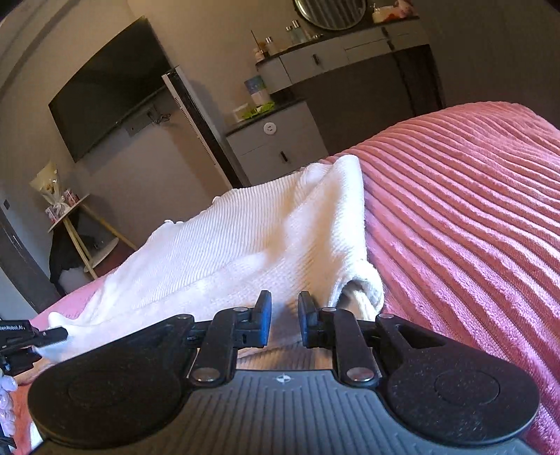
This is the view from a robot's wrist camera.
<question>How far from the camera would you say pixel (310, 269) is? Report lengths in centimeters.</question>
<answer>The camera is separated from pixel (310, 269) by 15.1 cm.</answer>
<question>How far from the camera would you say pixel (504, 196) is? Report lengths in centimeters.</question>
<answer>The camera is separated from pixel (504, 196) by 13.4 cm.</answer>
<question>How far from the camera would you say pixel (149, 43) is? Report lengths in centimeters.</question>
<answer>The camera is separated from pixel (149, 43) by 107.5 cm.</answer>
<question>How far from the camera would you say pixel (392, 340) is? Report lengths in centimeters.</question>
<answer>The camera is separated from pixel (392, 340) by 6.9 cm.</answer>
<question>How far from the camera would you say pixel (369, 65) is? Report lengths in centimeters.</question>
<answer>The camera is separated from pixel (369, 65) by 127.7 cm.</answer>
